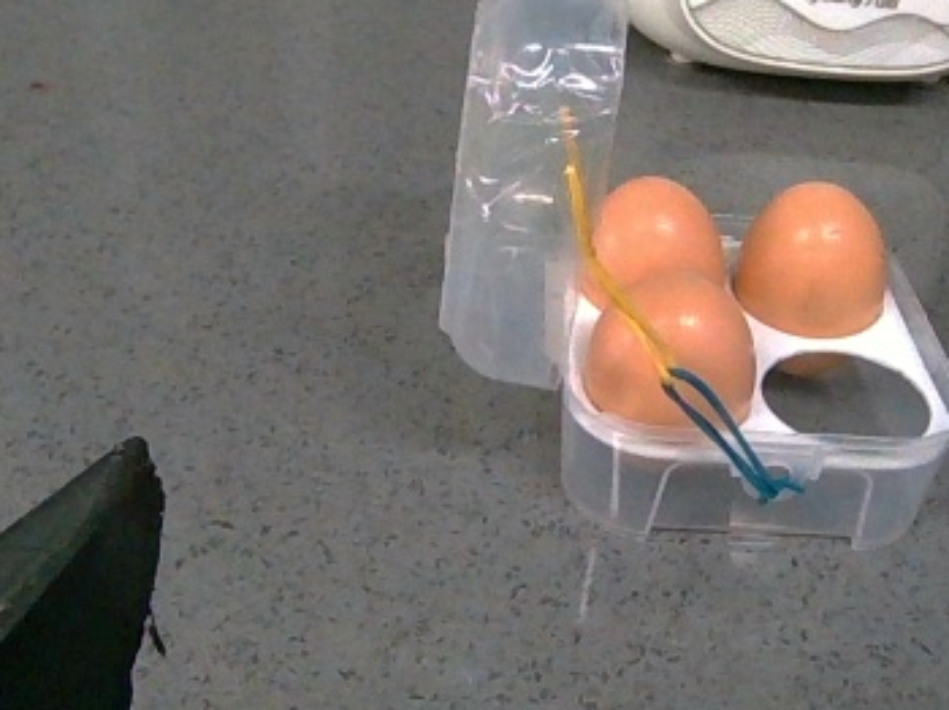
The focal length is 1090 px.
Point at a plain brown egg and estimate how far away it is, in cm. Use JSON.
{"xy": [814, 258], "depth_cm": 29.9}
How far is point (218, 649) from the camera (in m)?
0.242
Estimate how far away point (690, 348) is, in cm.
26.0
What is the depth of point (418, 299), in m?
0.364
